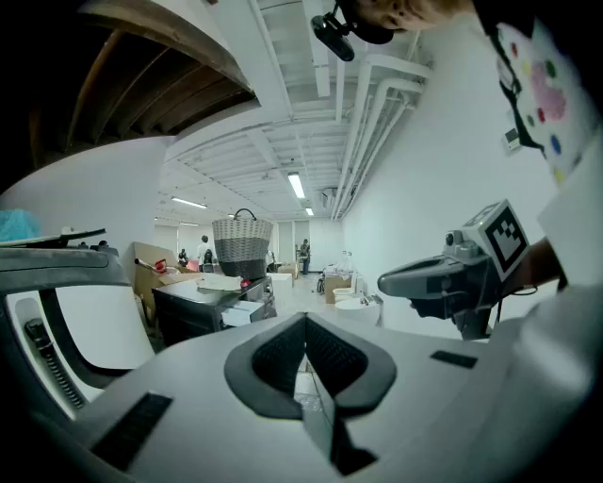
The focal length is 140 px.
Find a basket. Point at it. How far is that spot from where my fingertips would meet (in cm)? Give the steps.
Where the fingertips would meet: at (310, 306), depth: about 11.0 cm
Basket: at (241, 241), depth: about 86.0 cm
Forward = object depth - fingertip depth = 86.0 - 11.0 = 75.0 cm
Right of the fingertips: about -38.5 cm
Down from the fingertips: about -5.8 cm
Straight-line distance = sqrt(forward^2 + right^2 + down^2) = sqrt(75.0^2 + (-38.5)^2 + (-5.8)^2) = 84.5 cm
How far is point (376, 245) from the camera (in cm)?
210.4
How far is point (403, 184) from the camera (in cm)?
122.4
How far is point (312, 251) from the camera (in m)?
4.893
